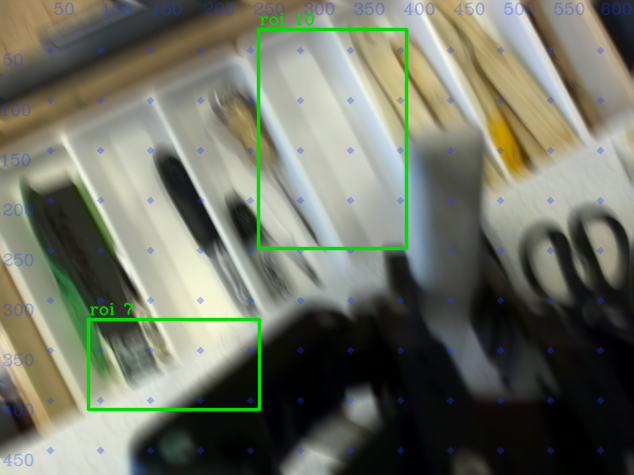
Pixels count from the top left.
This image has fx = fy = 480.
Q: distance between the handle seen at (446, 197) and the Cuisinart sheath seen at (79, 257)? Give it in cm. 45.4
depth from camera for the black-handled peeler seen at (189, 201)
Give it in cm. 50.3
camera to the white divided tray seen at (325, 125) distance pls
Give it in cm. 52.7
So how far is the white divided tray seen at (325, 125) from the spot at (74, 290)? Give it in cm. 30.4
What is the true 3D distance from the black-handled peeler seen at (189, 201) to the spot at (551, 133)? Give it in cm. 37.9
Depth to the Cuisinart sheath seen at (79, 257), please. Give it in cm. 49.4
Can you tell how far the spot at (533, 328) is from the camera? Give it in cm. 11.8
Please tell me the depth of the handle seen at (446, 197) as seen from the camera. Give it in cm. 12.9
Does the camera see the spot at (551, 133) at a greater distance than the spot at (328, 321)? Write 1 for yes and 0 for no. 1
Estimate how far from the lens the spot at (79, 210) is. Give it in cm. 50.4
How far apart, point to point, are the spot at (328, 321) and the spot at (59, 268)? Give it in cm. 45.5
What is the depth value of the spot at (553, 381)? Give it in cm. 9.4
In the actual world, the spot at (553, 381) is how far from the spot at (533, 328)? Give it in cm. 2.6
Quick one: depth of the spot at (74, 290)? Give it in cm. 49.4
